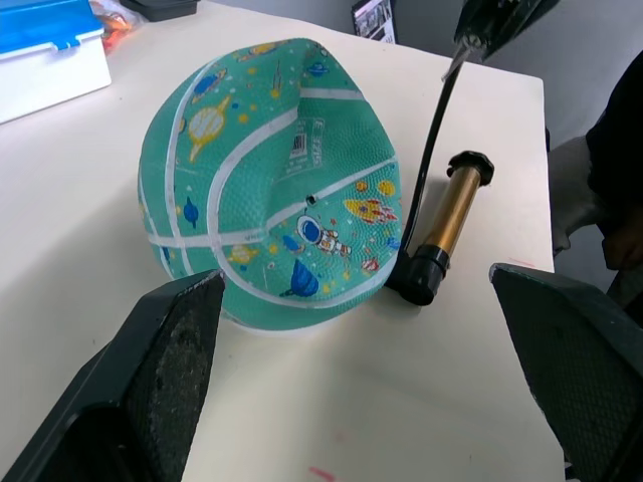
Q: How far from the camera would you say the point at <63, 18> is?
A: 41.1 centimeters.
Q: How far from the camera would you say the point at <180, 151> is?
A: 16.2 centimeters.
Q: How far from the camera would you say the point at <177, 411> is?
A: 6.8 centimeters.
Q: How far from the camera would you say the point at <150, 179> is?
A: 17.6 centimeters.
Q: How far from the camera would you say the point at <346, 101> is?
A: 24.3 centimeters.
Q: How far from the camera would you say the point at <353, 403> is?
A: 23.8 centimeters.
